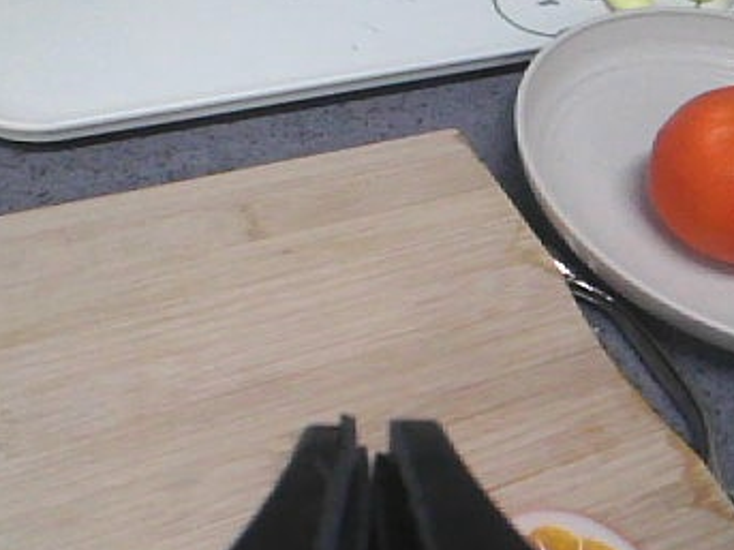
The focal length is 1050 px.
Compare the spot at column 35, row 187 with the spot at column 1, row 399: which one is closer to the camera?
the spot at column 1, row 399

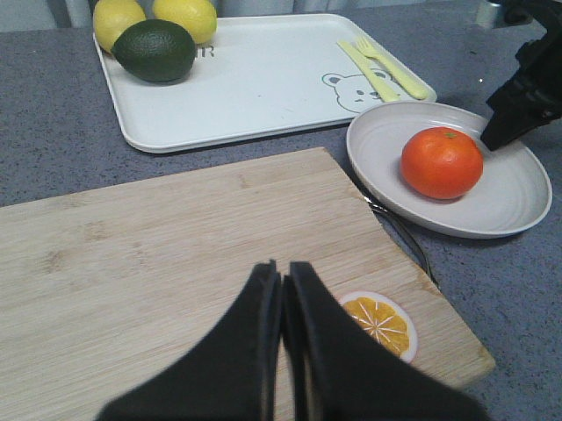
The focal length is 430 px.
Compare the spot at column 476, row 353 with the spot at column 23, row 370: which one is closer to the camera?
the spot at column 23, row 370

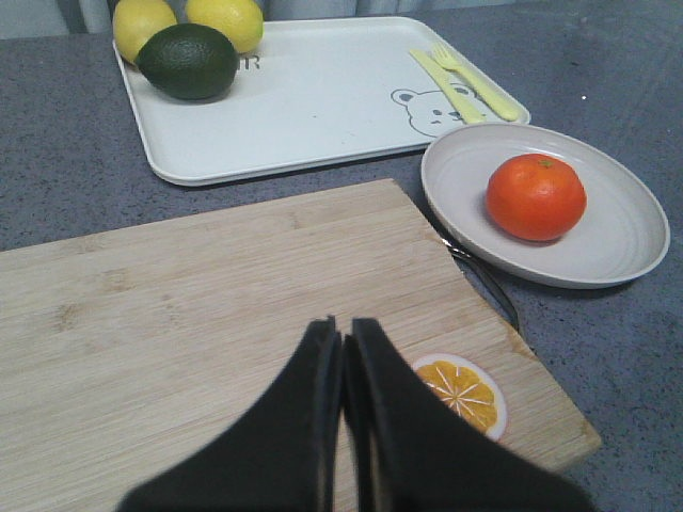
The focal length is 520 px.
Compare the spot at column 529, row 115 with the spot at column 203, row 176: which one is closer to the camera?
the spot at column 203, row 176

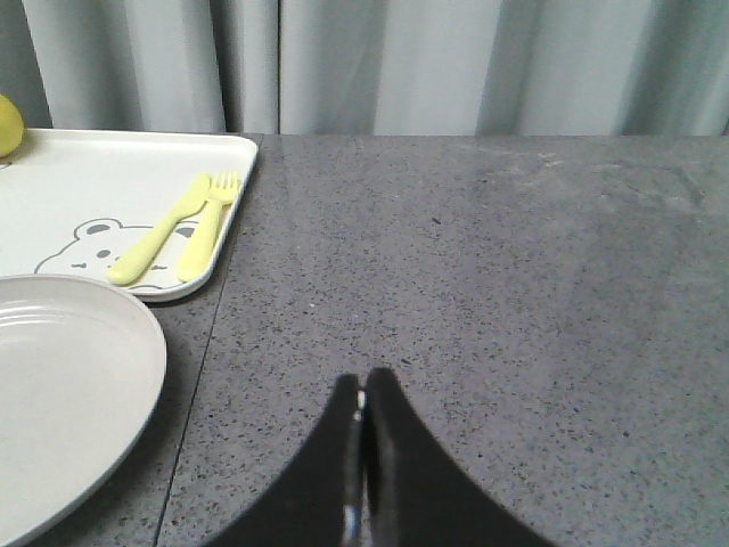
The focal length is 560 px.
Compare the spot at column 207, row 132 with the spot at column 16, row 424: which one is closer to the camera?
the spot at column 16, row 424

